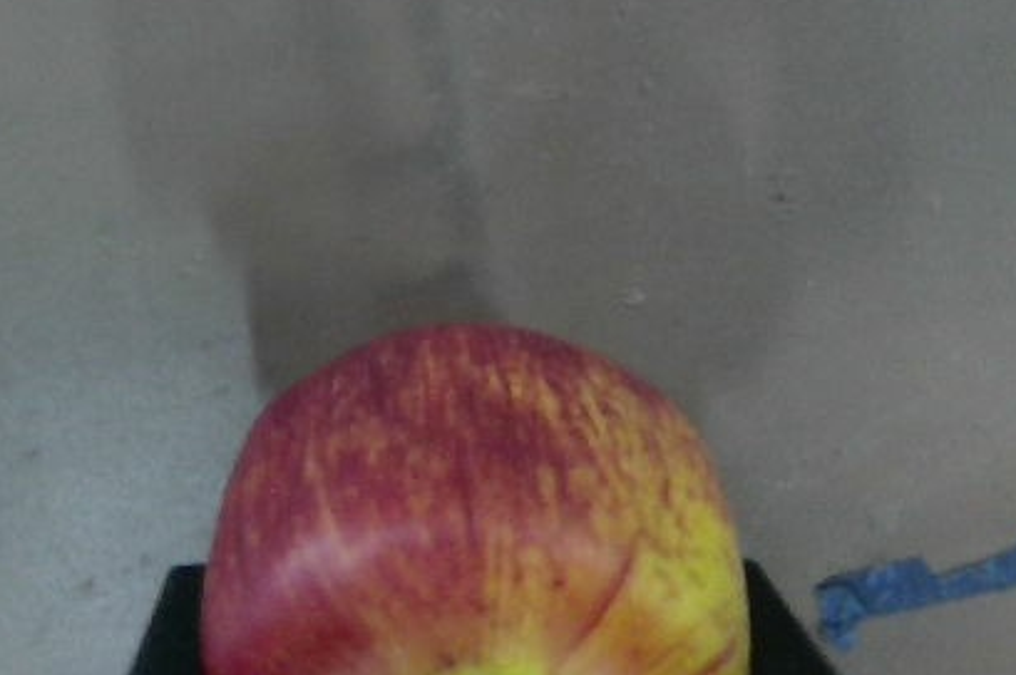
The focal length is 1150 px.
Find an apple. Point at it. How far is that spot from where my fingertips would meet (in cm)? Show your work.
Where the fingertips would meet: at (463, 624), depth ≈ 16.0 cm
Apple: at (478, 584), depth ≈ 11.6 cm
Forward = object depth - fingertip depth = 11.6 - 16.0 = -4.4 cm
Right of the fingertips ≈ -0.1 cm
Down from the fingertips ≈ -2.0 cm
Distance = √(forward² + right² + down²) = √((-4.4)² + (-0.1)² + (-2.0)²) = 4.8 cm
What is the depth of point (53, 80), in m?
0.16
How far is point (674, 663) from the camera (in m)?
0.12
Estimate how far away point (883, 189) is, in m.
0.17
